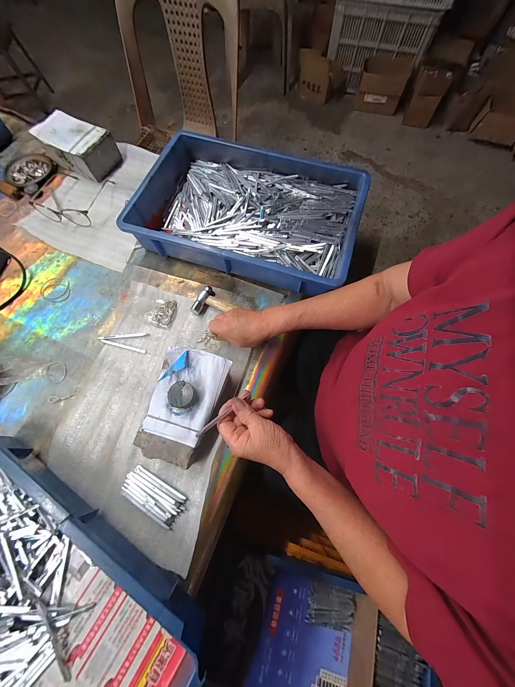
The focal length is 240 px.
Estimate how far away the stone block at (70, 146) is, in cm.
57.0
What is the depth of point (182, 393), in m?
0.344
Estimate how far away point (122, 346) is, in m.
0.433
